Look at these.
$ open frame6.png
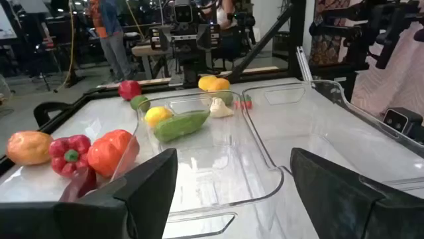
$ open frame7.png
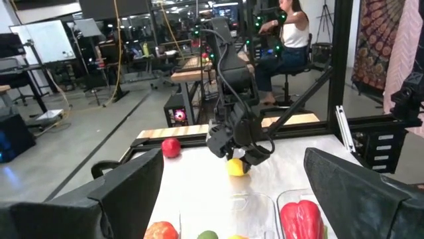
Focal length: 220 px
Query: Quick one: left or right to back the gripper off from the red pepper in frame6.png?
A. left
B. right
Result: B
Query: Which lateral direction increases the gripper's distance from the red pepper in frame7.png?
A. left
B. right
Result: A
